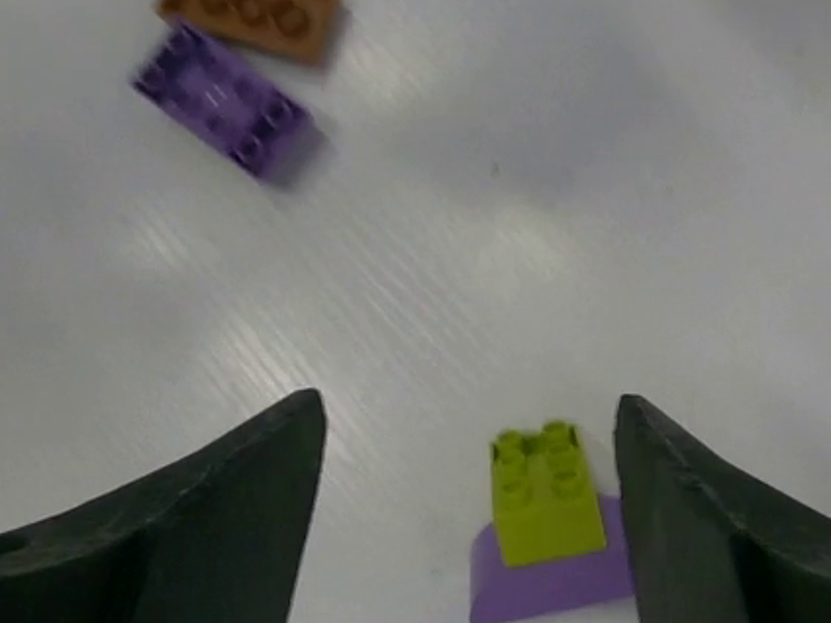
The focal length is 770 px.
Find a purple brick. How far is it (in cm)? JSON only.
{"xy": [193, 79], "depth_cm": 26.9}
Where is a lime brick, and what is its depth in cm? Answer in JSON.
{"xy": [545, 506], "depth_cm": 22.3}
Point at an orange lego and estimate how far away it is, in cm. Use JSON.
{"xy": [279, 10], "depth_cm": 28.1}
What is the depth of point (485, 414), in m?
0.267
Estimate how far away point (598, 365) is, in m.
0.265
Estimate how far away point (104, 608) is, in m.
0.070
